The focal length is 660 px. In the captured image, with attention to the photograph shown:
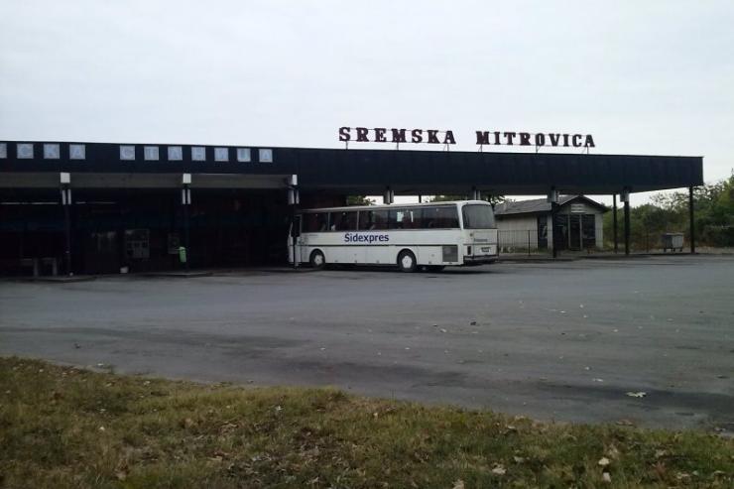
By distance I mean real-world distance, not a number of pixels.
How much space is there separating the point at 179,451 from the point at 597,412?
3.75 m

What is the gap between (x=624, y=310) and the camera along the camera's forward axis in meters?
13.4

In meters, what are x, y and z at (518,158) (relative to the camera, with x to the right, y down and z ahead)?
(9.01, -5.14, 39.56)

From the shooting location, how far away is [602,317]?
40.8 ft

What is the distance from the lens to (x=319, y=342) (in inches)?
413

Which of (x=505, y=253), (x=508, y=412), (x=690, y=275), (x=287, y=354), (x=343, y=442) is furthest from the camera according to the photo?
(x=505, y=253)

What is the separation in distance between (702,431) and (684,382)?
6.80ft

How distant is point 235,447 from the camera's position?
5.16 m

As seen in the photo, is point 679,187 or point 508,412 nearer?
point 508,412

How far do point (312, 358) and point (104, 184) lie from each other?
26.3 m

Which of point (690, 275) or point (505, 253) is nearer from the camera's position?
point (690, 275)

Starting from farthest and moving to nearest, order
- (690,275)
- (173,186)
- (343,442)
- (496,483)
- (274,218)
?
1. (274,218)
2. (173,186)
3. (690,275)
4. (343,442)
5. (496,483)

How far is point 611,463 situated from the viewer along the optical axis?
4.50 m

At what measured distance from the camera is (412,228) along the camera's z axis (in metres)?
30.1

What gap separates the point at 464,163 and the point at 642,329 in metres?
28.0

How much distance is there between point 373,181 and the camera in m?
36.6

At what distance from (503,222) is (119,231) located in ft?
111

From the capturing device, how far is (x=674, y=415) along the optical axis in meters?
6.07

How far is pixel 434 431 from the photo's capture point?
5.30 metres

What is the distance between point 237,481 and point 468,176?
35.0 meters

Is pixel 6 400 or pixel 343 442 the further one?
pixel 6 400

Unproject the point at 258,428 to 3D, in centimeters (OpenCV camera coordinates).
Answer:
(-92, 156, 561)

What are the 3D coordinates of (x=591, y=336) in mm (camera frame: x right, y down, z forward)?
(3513, 1443, 10383)
